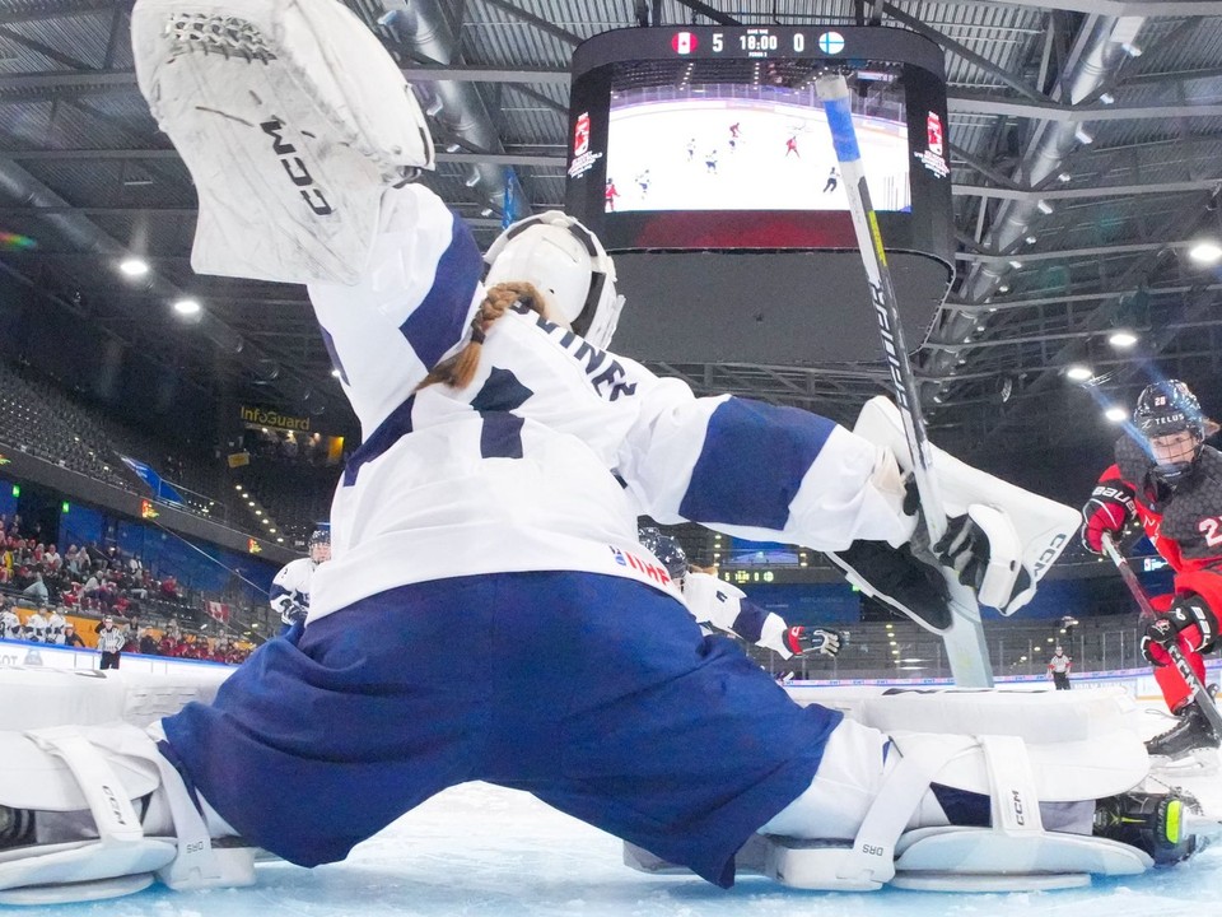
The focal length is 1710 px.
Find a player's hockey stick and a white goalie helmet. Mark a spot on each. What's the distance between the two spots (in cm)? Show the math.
Player's hockey stick: pixel (901, 378), depth ≈ 288.2 cm
White goalie helmet: pixel (560, 271), depth ≈ 310.3 cm
Offset in the image plane ≈ 61.7 cm
Depth offset = 310.3 − 288.2 = 22.1 cm
Distance = √(offset in the image plane² + depth offset²) = √(61.7² + 22.1²) = 65.5 cm
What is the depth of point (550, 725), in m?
2.562
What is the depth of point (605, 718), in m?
2.569
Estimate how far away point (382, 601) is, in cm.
258.0
